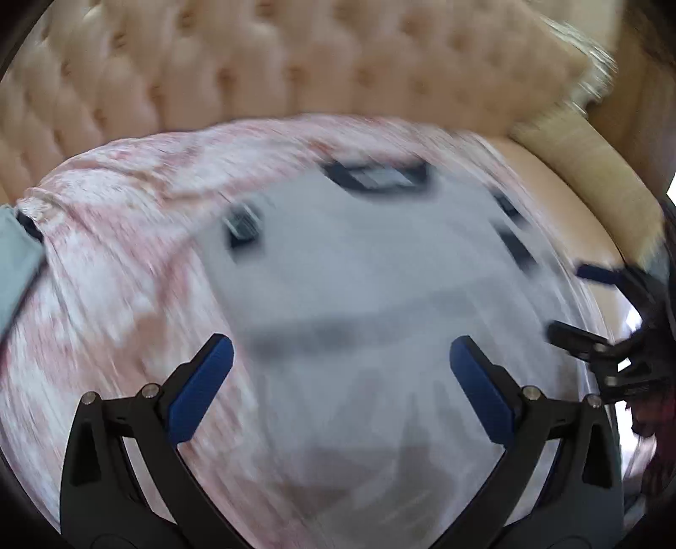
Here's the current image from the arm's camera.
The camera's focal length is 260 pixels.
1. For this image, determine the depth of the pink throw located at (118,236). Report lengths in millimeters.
Roughly 190 millimeters.
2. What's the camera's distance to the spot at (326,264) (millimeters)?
Roughly 186 millimeters.
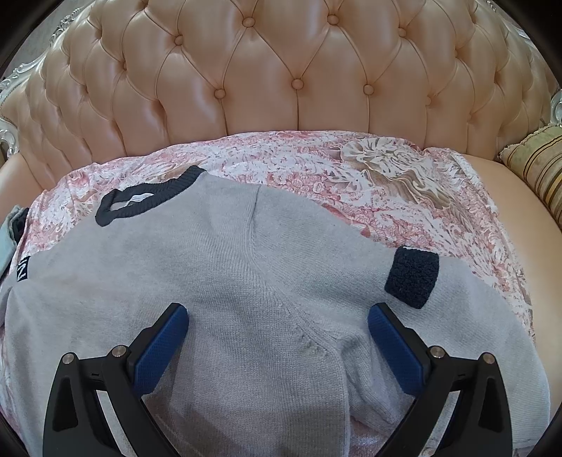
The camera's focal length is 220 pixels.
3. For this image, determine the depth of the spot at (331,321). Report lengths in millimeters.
Roughly 106 millimeters.
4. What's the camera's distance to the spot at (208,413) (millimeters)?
Roughly 76 millimeters.
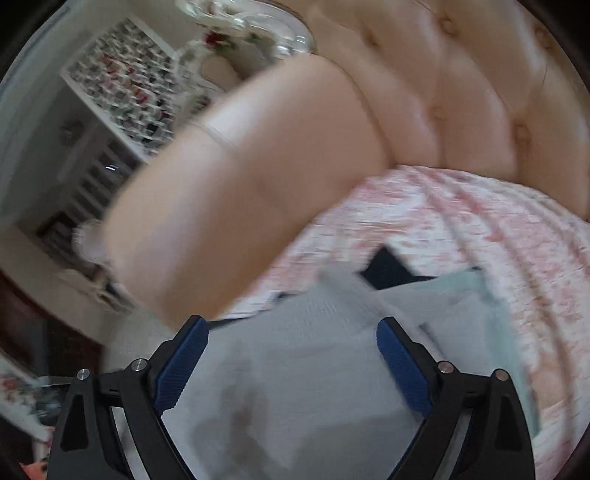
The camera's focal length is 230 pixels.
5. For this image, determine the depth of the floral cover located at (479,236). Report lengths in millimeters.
Roughly 164 millimeters.
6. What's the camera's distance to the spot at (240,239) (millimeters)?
Roughly 322 millimeters.
